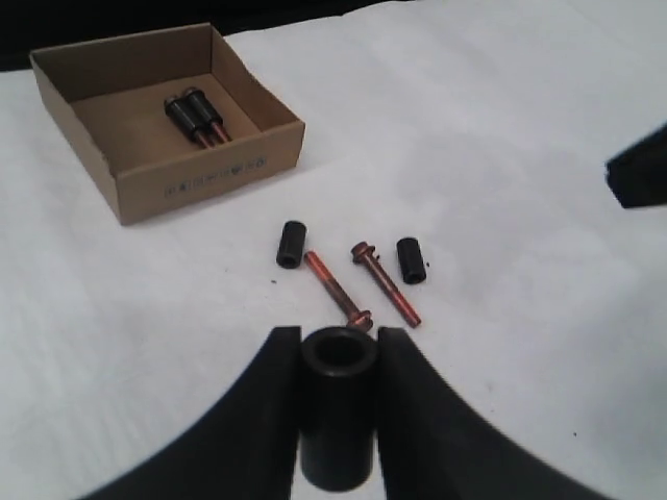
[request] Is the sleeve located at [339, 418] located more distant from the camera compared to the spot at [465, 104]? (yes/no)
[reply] No.
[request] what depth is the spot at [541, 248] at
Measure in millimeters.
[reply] 441 mm.
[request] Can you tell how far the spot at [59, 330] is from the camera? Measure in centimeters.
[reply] The depth is 31.0 cm.
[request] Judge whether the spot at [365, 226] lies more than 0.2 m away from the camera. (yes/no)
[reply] Yes.
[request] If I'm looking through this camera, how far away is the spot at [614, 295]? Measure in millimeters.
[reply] About 423 mm from the camera.
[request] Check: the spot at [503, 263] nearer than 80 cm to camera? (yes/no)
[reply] Yes.
